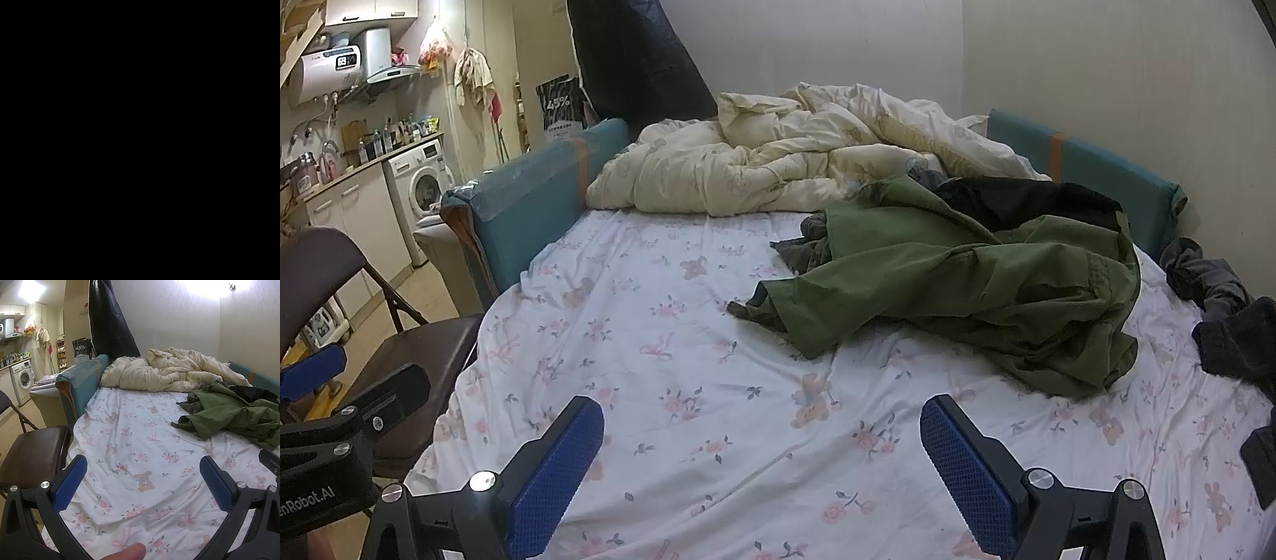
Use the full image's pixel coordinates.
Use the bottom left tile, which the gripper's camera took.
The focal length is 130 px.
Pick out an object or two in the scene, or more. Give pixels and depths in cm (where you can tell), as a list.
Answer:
- rumpled cream duvet (163, 372): 89.3 cm
- brown folding chair (24, 448)
- floral sheet (142, 443): 45.6 cm

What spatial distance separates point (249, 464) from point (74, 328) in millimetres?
1935

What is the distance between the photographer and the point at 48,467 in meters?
0.368

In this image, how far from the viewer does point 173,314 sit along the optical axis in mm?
1232

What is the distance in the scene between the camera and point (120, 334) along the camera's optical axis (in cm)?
106.9

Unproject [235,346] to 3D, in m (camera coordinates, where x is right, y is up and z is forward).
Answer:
(1.184, 0.906, 1.139)

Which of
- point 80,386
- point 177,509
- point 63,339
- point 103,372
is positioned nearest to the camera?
point 177,509

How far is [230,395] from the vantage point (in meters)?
0.532

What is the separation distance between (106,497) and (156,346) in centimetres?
165.3

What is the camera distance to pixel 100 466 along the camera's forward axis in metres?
0.360

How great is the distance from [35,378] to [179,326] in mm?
2862

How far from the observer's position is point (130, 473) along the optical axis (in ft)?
1.156

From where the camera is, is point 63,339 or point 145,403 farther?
point 63,339

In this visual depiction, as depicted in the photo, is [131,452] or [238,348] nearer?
[131,452]

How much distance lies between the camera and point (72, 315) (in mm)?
1103

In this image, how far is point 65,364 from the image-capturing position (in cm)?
286.8

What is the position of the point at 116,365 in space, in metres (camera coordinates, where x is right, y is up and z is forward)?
(-0.193, 0.452, 1.022)

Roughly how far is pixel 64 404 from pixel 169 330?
4.998 ft
